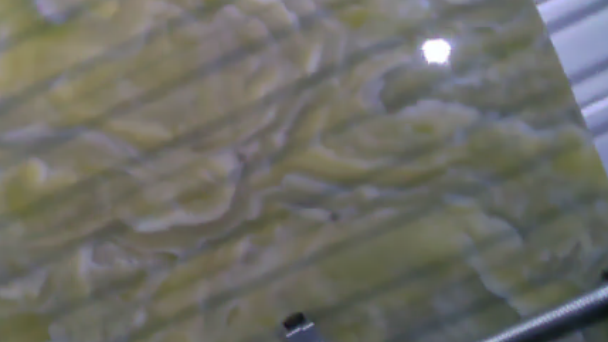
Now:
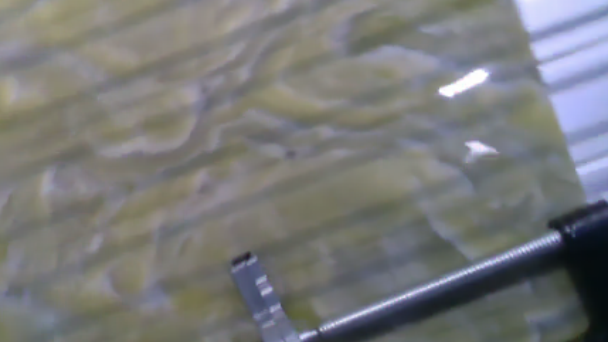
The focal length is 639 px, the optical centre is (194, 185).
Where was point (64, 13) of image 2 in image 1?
[88, 87]
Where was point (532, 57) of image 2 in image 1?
[573, 101]
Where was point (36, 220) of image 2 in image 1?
[75, 303]
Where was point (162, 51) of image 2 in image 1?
[193, 120]
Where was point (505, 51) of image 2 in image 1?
[545, 97]
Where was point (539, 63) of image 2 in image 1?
[580, 106]
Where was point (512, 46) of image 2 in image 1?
[552, 90]
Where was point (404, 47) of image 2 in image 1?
[443, 100]
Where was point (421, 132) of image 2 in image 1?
[466, 186]
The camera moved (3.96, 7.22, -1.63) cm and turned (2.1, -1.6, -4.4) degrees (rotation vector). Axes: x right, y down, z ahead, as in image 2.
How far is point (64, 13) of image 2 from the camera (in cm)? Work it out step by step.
In image 1: (88, 87)
Lens distortion: small
Without the rotation = (88, 87) rotated by (-2.1, 1.6, 4.4) degrees = (114, 104)
Parallax in y = 104 - 13 = 91 px
Pixels from centre = 104 - 185 = -81 px
Depth = (focal length · move down - pixels from centre · move ahead) / parallax = (639 · 7.22 - (-81) · (-1.63)) / 91 = (4613.58 - 132.03) / 91 = 4481.55 / 91 = 49.2 cm
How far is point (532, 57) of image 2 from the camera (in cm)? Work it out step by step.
In image 1: (573, 101)
Lens distortion: small
Without the rotation = (573, 101) rotated by (-2.1, 1.6, 4.4) degrees = (601, 154)
Parallax in y = 154 - 57 = 97 px
Pixels from centre = 154 - 185 = -31 px
Depth = (focal length · move down - pixels from centre · move ahead) / parallax = (639 · 7.22 - (-31) · (-1.63)) / 97 = (4613.58 - 50.53) / 97 = 4563.05 / 97 = 47.0 cm
